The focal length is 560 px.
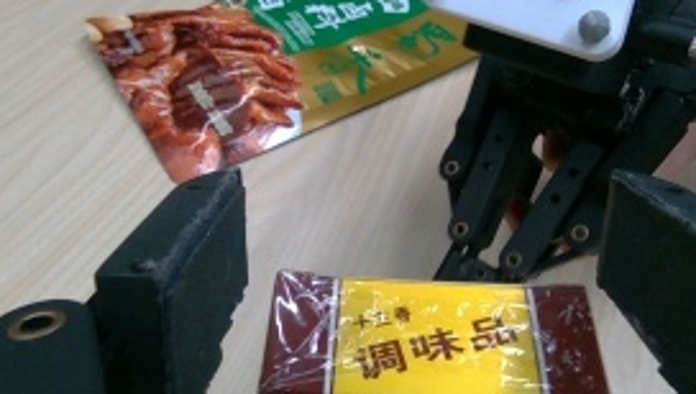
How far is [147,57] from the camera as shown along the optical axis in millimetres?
340

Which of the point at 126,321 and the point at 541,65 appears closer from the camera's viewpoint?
the point at 126,321

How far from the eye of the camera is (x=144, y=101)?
1.049ft

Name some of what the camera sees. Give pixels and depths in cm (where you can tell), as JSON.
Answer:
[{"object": "green-and-gold packet", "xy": [346, 11], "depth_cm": 38.4}, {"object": "box", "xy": [436, 356]}, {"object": "red snack bag", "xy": [198, 95], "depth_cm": 31.8}]

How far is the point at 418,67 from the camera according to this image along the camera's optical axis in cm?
34.9

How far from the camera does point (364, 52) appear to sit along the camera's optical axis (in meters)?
0.356

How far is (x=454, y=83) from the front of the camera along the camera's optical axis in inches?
13.52

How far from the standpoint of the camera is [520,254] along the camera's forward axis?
0.568 feet

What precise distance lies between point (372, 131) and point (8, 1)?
0.288 m

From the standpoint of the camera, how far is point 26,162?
0.293 meters

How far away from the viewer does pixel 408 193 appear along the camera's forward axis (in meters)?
0.282

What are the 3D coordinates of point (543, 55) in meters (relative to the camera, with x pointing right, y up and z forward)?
(0.055, 0.040, 0.153)

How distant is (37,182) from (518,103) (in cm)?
23.6

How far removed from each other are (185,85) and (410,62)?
0.456 ft

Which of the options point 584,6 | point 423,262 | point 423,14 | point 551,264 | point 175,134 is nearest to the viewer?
point 584,6

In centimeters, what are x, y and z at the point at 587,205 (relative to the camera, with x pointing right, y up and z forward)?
(7.3, -0.3, 16.7)

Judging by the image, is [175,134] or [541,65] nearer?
[541,65]

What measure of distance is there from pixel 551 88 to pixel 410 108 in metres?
0.158
